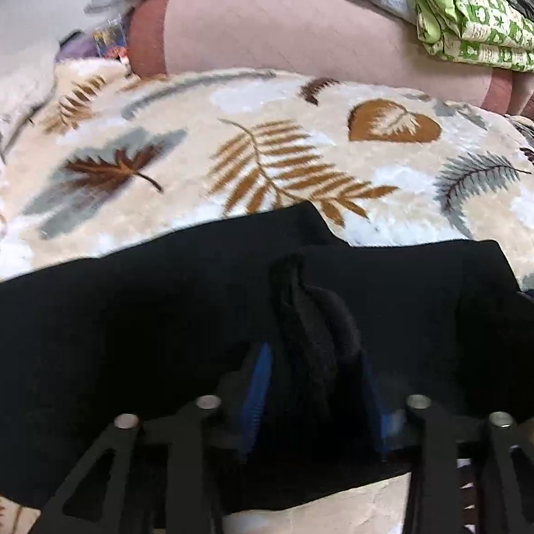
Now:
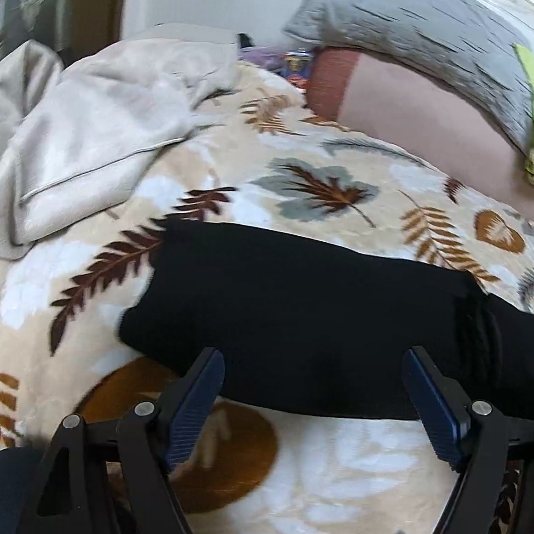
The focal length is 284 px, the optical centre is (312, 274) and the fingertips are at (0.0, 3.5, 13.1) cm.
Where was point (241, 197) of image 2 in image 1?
[4, 242]
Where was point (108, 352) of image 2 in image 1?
out of view
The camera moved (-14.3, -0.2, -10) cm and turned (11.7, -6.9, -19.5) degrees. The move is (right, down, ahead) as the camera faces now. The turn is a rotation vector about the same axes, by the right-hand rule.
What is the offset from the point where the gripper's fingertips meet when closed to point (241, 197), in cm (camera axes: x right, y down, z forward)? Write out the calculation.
Same point in image 1: (4, 242)
Lens distortion: too large to triangulate
Estimated depth ≈ 25.9 cm
Right of the camera ≈ -6.8 cm
Down from the camera ≈ -7.4 cm
Offset = (right, down, depth) − fingertips = (-6.8, -7.4, 25.9) − (0.0, 3.5, 13.1) = (-6.8, -10.9, 12.8) cm
Between the fingers? no
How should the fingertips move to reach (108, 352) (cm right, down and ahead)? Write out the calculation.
Same point in image 1: out of view, so can't triangulate
Estimated depth ≈ 15.1 cm
Right of the camera ≈ -13.9 cm
Down from the camera ≈ 5.3 cm
Offset = (right, down, depth) − fingertips = (-13.9, 5.3, 15.1) − (0.0, 3.5, 13.1) = (-13.9, 1.8, 2.0) cm
Between the fingers? no
